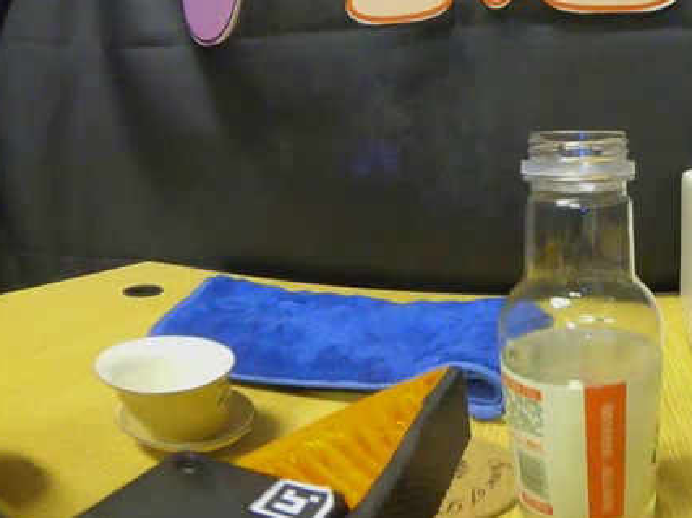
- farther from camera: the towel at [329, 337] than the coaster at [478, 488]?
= Yes.
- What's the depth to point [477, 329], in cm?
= 44.9
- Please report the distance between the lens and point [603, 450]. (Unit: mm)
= 174
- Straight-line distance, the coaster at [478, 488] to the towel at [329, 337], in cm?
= 21.3
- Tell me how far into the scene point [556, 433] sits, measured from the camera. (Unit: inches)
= 7.1
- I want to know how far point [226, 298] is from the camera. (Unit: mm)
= 561
